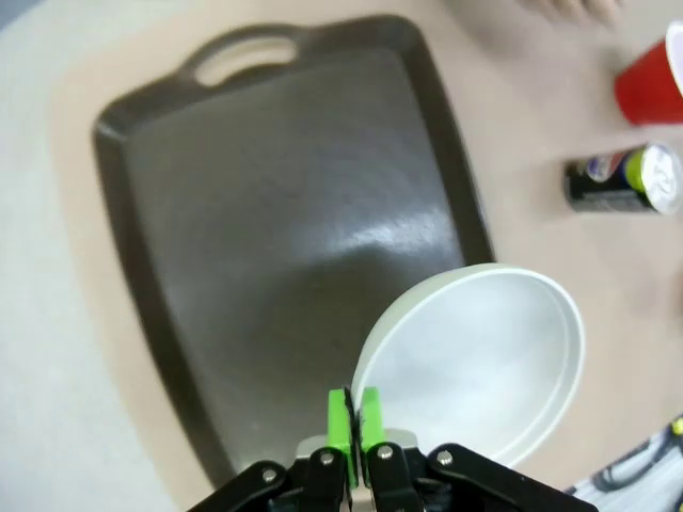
From the viewpoint of this photo, the bowl near column 480, row 357 is 6 inches away.
Of the two, the surface at column 258, row 26 and the surface at column 395, row 348, the farther is the surface at column 258, row 26.
The tray near column 278, row 203 appears at a camera distance of 12 inches.
The range from the camera to the surface at column 164, row 418 is 12 inches.
The straight-line distance between the tray near column 278, row 203 and the bowl near column 480, row 357 is 8 inches.
Measured from the camera, the surface at column 292, row 370 is 12 inches away.
